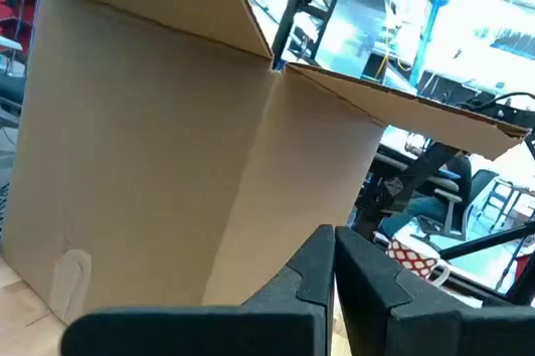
Distance from the fingertips to the cardboard box at (194, 154): 15 cm.
